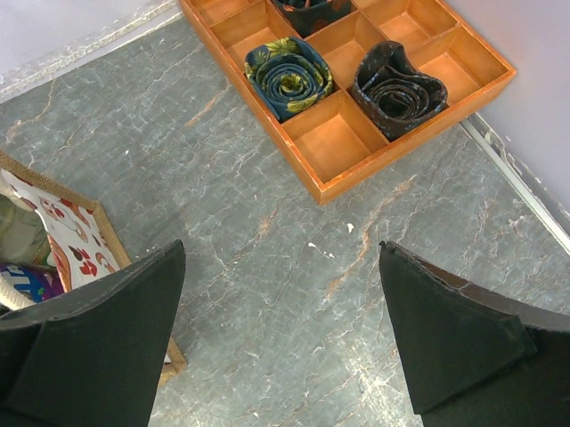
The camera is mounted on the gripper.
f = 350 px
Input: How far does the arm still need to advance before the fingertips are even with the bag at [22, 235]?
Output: Roughly 8.8 cm ahead of the tips.
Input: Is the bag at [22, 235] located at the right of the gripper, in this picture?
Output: nope
